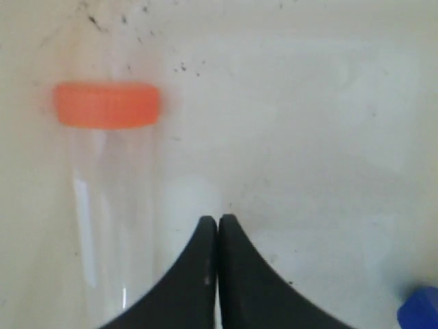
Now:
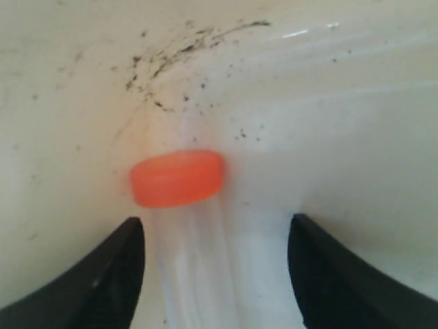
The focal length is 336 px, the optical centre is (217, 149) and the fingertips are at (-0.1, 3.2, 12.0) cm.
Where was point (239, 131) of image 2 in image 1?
[179, 63]
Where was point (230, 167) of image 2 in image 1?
[167, 100]
